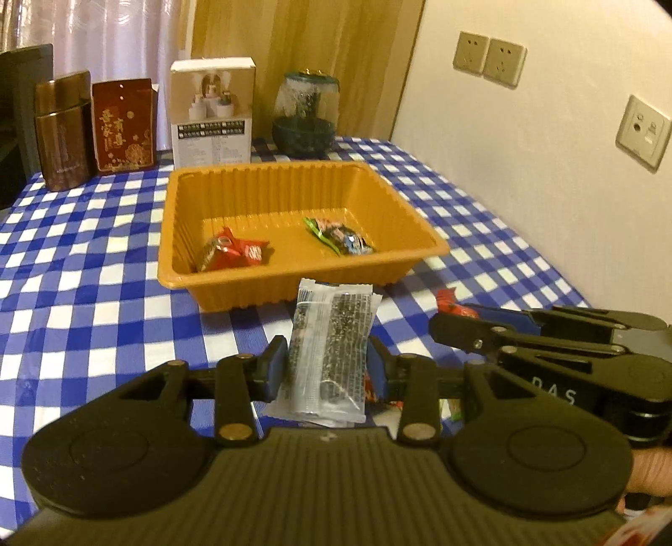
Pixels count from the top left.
Of the two, the surface at x=302, y=342 and the surface at x=395, y=151, the one nearest the camera is the surface at x=302, y=342.
Measured point to point, the surface at x=302, y=342 and the surface at x=337, y=406 are 3.6 centimetres apart.
From the viewpoint of this photo, the surface at x=337, y=406 is 13.4 centimetres away.
In this image, the depth of the surface at x=141, y=193 is roughly 41.6 centimetres.
